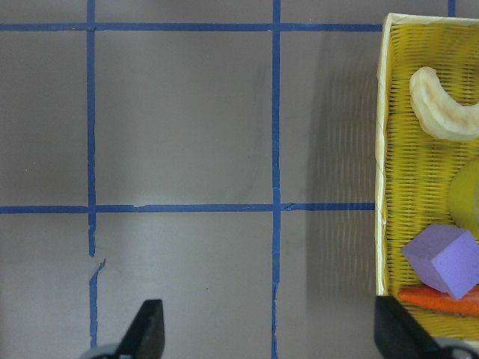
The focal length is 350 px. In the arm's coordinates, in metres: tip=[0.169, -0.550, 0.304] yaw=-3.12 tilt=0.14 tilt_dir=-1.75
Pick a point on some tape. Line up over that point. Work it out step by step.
Tape: pixel (465, 195)
Where the gripper would land: (245, 228)
Gap right in the image ≈ 0.273 m
Gap up in the image ≈ 0.040 m
Image right, in the arm's axes = (cos(yaw), sin(yaw)) = (cos(-3.12), sin(-3.12)) = (-1.000, -0.022)
Image up, in the arm's axes = (-sin(yaw), cos(yaw)) = (0.022, -1.000)
Move = gap right × image right + gap up × image up = 0.273 × (-1.000, -0.022) + 0.040 × (0.022, -1.000) = (-0.272, -0.046) m
Goal = tip + move = (0.169, -0.550) + (-0.272, -0.046) = (-0.103, -0.596) m
Length of the move = √((-0.272)² + (-0.046)²) = 0.276 m
Already lined up (within 0.02 m)? 0.276 ≥ 0.02, so no
